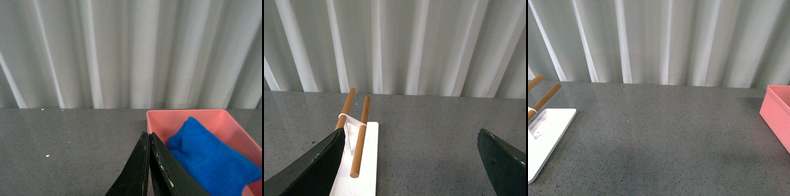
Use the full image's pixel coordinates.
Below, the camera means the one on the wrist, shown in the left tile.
estimated depth of pixel <216, 20>: 0.52 m
estimated depth of pixel <243, 136>: 0.41 m
estimated depth of the towel at <208, 157>: 0.32 m
estimated depth of pixel <86, 179>: 0.41 m
estimated depth of pixel <54, 132>: 0.55 m
estimated depth of pixel <169, 47>: 0.57 m
depth at pixel <100, 16>: 0.48 m
